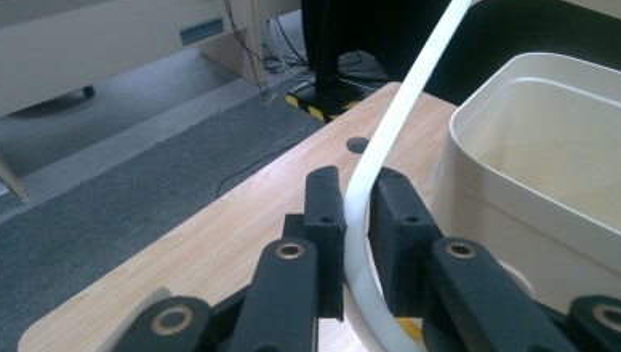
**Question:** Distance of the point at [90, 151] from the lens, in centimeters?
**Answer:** 148.9

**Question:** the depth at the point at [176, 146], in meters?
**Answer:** 1.518

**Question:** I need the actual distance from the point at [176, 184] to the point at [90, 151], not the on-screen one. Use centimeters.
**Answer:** 45.7

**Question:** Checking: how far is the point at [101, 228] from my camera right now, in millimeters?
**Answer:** 1221

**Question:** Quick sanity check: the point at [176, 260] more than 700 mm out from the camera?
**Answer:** No

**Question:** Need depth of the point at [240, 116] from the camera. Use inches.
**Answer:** 65.9

